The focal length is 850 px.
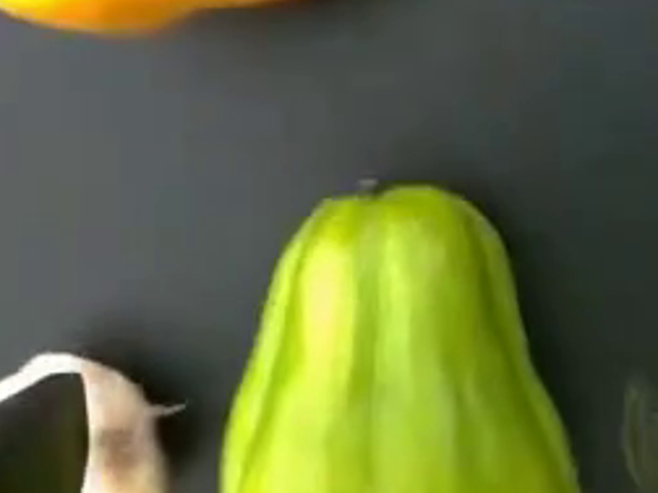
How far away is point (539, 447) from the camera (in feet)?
0.49

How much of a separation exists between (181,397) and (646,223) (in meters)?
0.12

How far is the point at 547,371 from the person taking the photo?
18.6 cm

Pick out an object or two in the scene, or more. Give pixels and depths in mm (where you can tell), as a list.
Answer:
- green pepper (400, 449): 145 mm
- garlic bulb (97, 449)

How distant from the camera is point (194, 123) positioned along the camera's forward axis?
7.62 inches

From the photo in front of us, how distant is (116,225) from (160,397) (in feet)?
0.15

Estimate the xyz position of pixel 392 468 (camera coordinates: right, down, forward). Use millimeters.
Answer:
(11, 38, 145)

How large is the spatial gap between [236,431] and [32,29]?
107mm

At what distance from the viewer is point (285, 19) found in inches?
7.19

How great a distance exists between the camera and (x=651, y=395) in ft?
0.34

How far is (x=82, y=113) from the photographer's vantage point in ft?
0.66

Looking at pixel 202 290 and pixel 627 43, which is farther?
pixel 202 290

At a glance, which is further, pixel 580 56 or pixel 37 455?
pixel 580 56

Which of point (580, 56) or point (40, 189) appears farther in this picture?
point (40, 189)

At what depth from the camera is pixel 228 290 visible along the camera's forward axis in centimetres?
20.1

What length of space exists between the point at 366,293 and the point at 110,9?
6.4 centimetres

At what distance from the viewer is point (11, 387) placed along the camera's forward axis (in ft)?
0.63

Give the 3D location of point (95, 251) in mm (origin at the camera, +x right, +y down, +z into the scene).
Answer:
(-59, 1, 208)
